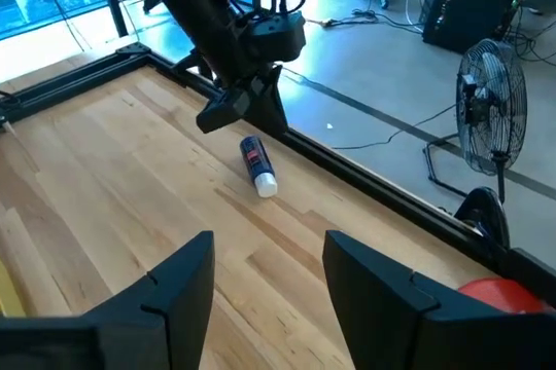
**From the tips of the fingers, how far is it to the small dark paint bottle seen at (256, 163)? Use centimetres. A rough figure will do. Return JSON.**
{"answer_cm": 34}

